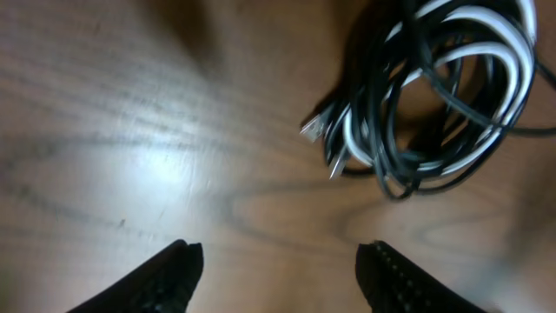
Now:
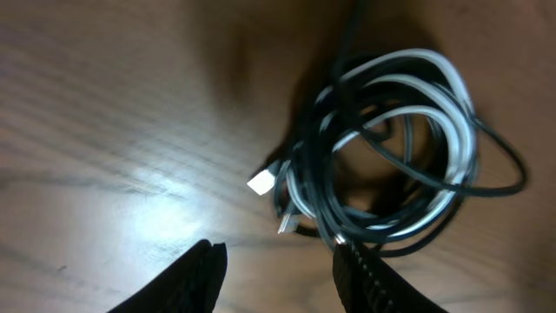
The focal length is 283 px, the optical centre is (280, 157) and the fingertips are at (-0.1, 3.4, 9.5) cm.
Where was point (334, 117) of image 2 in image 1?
[398, 57]
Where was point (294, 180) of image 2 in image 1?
[349, 126]
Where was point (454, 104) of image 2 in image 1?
[523, 40]
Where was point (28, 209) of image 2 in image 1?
[81, 170]
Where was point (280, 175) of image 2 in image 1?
[335, 122]
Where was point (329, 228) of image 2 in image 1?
[384, 169]
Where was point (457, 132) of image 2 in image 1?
[518, 71]
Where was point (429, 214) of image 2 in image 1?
[473, 153]
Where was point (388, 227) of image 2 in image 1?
[435, 167]
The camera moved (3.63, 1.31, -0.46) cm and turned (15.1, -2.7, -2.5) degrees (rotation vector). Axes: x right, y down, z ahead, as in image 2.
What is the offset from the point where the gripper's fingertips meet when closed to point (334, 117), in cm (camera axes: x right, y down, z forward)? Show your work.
In image 1: (398, 57)
Lens distortion: small
With the camera's turn undone = (398, 57) rotated by (-15.1, 2.7, 2.5) degrees = (410, 139)
Disparity in x = 410 − 334 = 76 px
Pixels from centre = 410 − 280 = 130 px
Depth = (focal length × move right − pixels from centre × move ahead) / disparity = (283 × 3.63 − 130 × (-0.46)) / 76 = (1027.29 − (-59.8)) / 76 = 1087.09 / 76 = 14.3 cm
Right of the camera = (x − centre x) × depth / focal length = (334 − 280) × 14.3 / 283 = 2.7 cm
Down from the camera = (y − centre y) × depth / focal length = (117 − 157) × 14.3 / 283 = -2.0 cm
From the fingertips = (right, down, depth) − fingertips = (2.7, -2.0, 14.3) − (-0.1, 3.4, 9.5) = (2.8, -5.4, 4.8) cm
Would closing now pinch that exact spot? no
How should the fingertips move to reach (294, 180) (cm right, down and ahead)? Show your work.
In image 1: (349, 126)
Lens distortion: small
With the camera's turn undone = (349, 126) rotated by (-15.1, 2.7, 2.5) degrees = (364, 205)
Disparity in x = 364 − 294 = 70 px
Pixels from centre = 364 − 280 = 84 px
Depth = (focal length × move right − pixels from centre × move ahead) / disparity = (283 × 3.63 − 84 × (-0.46)) / 70 = (1027.29 − (-38.64)) / 70 = 1065.93 / 70 = 15.2 cm
Right of the camera = (x − centre x) × depth / focal length = (294 − 280) × 15.2 / 283 = 0.8 cm
Down from the camera = (y − centre y) × depth / focal length = (180 − 157) × 15.2 / 283 = 1.2 cm
From the fingertips = (right, down, depth) − fingertips = (0.8, 1.2, 15.2) − (-0.1, 3.4, 9.5) = (0.9, -2.2, 5.7) cm
Would closing now pinch that exact spot? no
